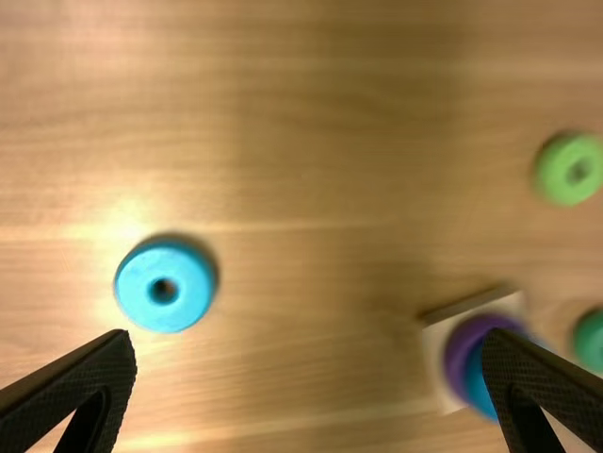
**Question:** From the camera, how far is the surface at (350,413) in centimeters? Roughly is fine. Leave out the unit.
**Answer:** 30

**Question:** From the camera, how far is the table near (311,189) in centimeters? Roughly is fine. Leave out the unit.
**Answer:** 26

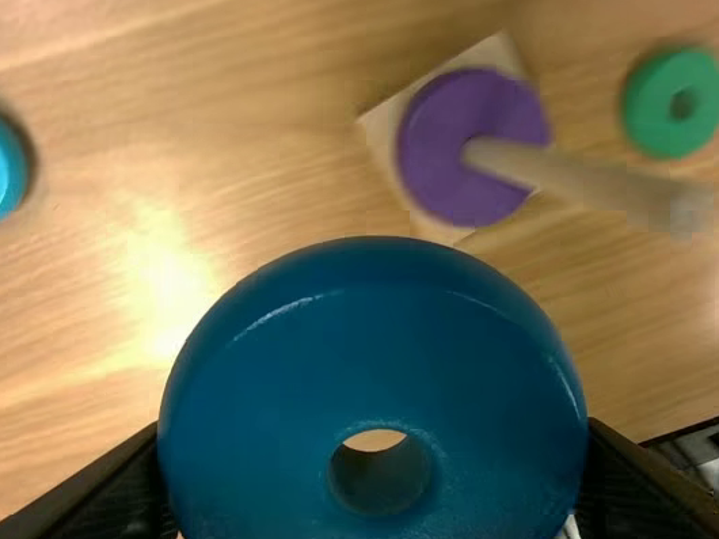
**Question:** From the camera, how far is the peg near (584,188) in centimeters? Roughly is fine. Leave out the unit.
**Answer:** 15

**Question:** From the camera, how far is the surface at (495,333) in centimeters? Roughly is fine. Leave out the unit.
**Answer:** 7

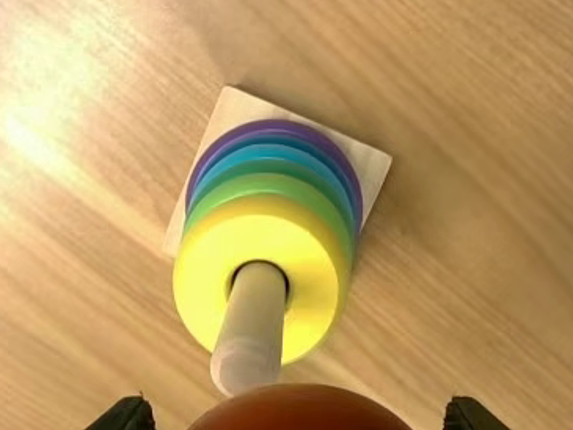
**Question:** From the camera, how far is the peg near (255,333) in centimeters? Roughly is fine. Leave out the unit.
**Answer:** 13

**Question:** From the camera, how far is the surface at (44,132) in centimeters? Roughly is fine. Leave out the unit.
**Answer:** 30

